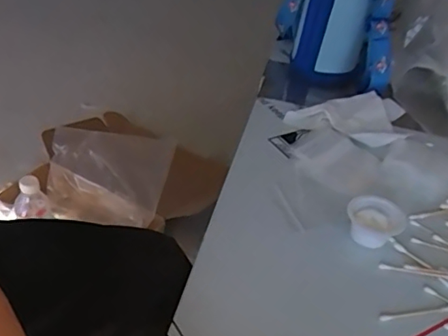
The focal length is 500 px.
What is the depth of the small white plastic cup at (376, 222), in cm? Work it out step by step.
Edge pixels: (349, 220), (407, 220)
Physical size ≈ 5.6 cm
Size in the image = 407 − 349 = 58 px
Depth = focal length × physical size / size in the image = 500 × 5.6 / 58 = 48.3 cm
